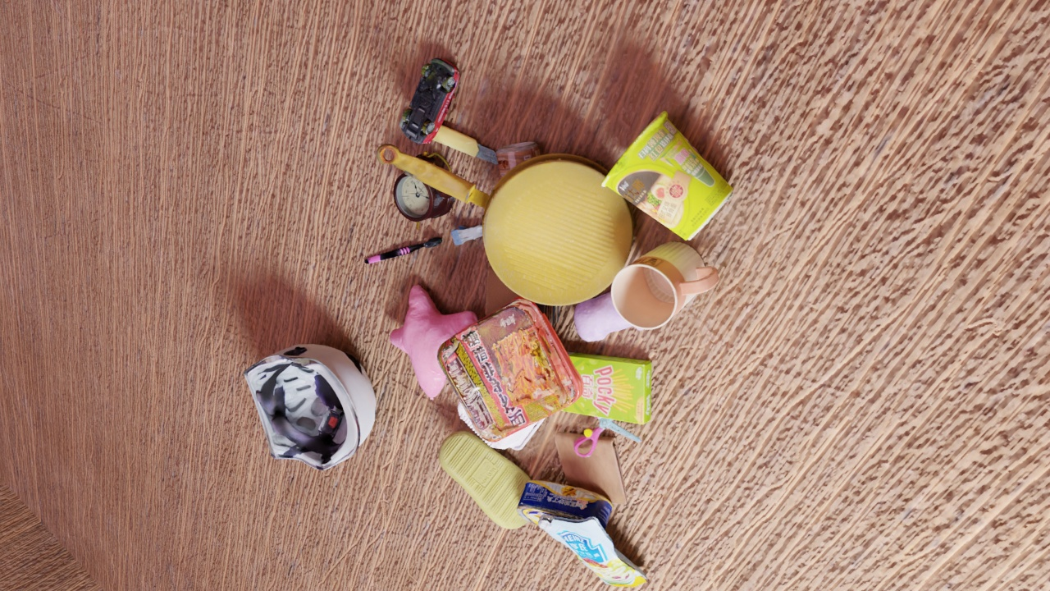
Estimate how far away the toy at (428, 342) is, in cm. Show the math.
Opposite edges: (471, 311), (428, 398)
True size ≈ 15.5 cm
Apparent size = √((471 − 428)² + (398 − 311)²) = 97 px
Focal length ≈ 750 px
Depth = focal length × true size / apparent size = 750 × 15.5 / 97 = 119.8 cm
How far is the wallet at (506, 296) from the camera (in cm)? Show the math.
Opposite edges: (485, 299), (556, 308)
True size ≈ 10.6 cm
Apparent size = √((556 − 485)² + (308 − 299)²) = 72 px
Depth = focal length × true size / apparent size = 750 × 10.6 / 72 = 110.4 cm
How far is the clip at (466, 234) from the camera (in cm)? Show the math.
Opposite edges: (451, 238), (482, 227)
True size ≈ 4.8 cm
Apparent size = √((482 − 451)² + (238 − 227)²) = 33 px
Depth = focal length × true size / apparent size = 750 × 4.8 / 33 = 109.1 cm
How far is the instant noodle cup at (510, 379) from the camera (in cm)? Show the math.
Opposite edges: (458, 397), (561, 343)
True size ≈ 16.5 cm
Apparent size = √((561 − 458)² + (397 − 343)²) = 116 px
Depth = focal length × true size / apparent size = 750 × 16.5 / 116 = 106.7 cm
